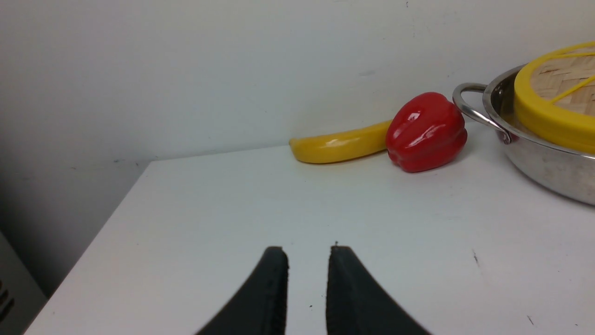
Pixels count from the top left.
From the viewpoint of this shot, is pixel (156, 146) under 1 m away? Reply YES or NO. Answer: YES
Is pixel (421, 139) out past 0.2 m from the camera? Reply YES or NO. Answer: YES
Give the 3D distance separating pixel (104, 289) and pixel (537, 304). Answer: 0.361 m
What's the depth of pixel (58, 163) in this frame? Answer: 0.592 m
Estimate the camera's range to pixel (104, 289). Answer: 0.386 m
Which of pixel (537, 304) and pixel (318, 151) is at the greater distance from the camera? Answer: pixel (318, 151)
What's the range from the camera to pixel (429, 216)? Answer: 0.410 m
